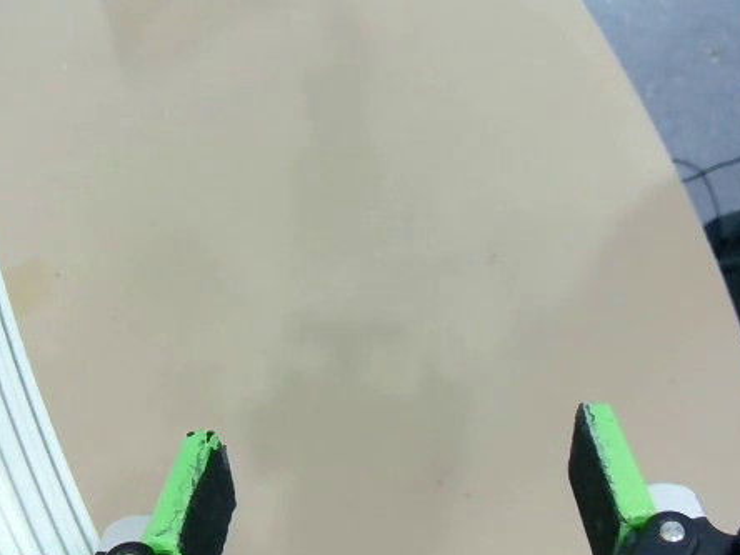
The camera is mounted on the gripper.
Estimate the distance from the camera to point column 244, row 399. [centimeters] Answer: 45.9
Which object has the greater depth, point column 665, row 90 or point column 695, row 289? Answer: point column 665, row 90
Is point column 307, row 194 at a shallower depth than point column 647, row 4? Answer: yes
